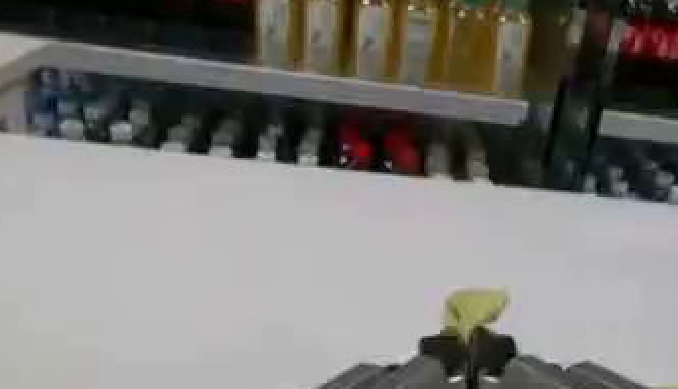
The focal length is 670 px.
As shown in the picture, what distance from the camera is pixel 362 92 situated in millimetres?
1021

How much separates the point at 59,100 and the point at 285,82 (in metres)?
0.445

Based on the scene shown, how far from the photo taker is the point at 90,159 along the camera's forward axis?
20.37 inches

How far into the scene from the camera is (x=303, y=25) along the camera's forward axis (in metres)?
1.030

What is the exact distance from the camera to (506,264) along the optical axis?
1.431 ft

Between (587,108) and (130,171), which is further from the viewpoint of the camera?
(587,108)

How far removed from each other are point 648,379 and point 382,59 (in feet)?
2.498

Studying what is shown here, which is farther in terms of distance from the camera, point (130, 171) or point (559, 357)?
point (130, 171)

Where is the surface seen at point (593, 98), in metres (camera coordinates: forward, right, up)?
(0.935, 0.372, 0.141)

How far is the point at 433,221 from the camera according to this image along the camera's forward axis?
48.0 centimetres

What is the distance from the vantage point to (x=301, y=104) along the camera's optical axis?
1267mm

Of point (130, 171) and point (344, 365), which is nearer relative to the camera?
point (344, 365)

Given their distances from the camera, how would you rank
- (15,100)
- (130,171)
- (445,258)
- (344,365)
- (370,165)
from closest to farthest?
(344,365), (445,258), (130,171), (15,100), (370,165)

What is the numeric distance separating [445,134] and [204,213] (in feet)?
2.825

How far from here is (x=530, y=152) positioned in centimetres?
101.5

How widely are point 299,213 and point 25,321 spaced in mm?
185

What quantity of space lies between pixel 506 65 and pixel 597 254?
0.620m

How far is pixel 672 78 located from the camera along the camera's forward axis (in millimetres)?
1031

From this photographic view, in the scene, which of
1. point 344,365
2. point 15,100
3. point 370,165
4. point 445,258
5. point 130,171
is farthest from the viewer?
point 370,165

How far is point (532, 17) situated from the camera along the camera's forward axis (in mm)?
1026

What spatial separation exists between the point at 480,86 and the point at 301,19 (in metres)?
0.295

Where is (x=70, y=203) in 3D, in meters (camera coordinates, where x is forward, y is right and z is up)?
(0.454, -0.170, -0.006)

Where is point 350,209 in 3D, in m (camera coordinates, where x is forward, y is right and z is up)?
(0.484, 0.010, -0.011)
